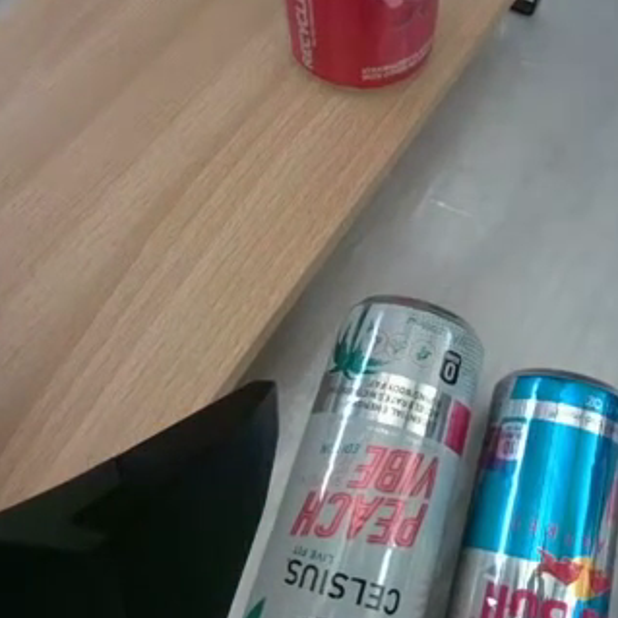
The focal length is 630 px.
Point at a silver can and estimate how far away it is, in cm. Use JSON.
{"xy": [370, 465], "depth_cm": 20.2}
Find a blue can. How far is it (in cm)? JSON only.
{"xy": [533, 504], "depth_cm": 20.5}
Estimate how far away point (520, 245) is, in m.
0.308
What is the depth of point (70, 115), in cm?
26.8
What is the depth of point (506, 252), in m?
0.306
